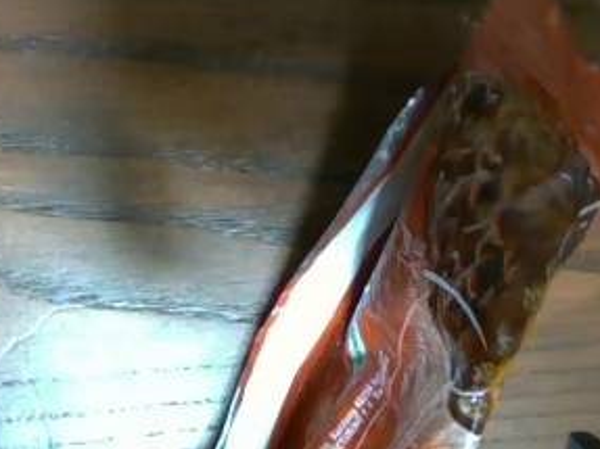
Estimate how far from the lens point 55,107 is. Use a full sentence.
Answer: The range from the camera to point 55,107 is 0.126 m.
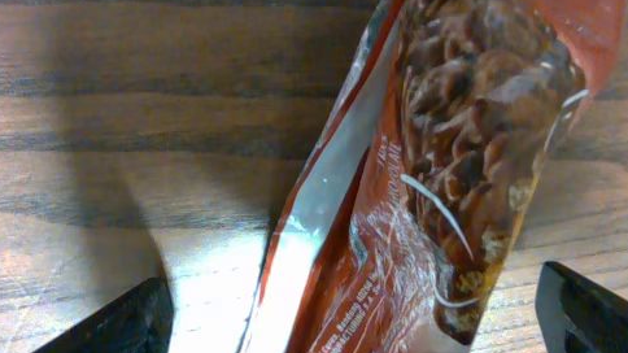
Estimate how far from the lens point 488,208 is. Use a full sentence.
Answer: The range from the camera to point 488,208 is 0.064 m.
